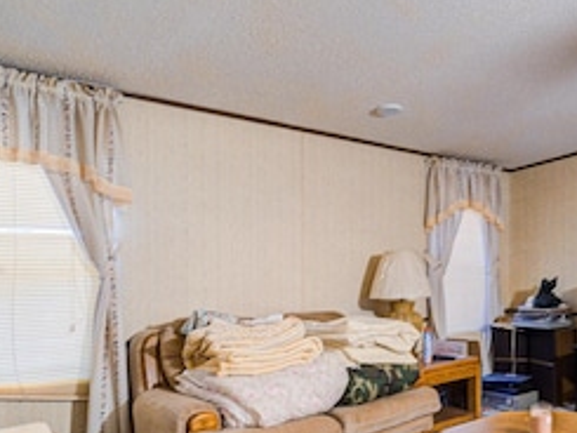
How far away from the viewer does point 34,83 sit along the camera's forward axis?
3.42m

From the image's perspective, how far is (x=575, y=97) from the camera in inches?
135

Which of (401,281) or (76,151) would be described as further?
(401,281)

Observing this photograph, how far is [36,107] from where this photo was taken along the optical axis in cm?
342

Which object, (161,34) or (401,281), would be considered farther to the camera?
(401,281)

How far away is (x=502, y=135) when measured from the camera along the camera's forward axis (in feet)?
14.0

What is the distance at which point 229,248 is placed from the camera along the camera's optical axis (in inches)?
154

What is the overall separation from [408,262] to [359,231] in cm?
46

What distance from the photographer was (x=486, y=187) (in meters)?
5.07

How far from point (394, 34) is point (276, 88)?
915mm

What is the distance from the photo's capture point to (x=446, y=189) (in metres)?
4.79

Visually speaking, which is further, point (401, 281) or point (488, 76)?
point (401, 281)

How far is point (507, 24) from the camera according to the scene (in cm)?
256

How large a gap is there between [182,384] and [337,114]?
6.18 feet

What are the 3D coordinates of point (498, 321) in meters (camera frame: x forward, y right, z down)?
(4.85, 1.88, 0.94)

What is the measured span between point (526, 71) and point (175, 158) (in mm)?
2095

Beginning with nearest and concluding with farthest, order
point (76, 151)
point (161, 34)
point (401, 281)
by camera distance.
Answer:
point (161, 34) → point (76, 151) → point (401, 281)

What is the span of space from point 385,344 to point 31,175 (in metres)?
2.06

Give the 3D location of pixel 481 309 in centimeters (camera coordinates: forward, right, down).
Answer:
(498, 176, 85)

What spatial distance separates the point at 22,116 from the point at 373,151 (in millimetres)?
2212

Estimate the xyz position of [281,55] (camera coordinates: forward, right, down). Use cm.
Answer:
(306, 2, -78)

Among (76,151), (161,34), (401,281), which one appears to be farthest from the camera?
(401,281)

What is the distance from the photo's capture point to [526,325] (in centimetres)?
443
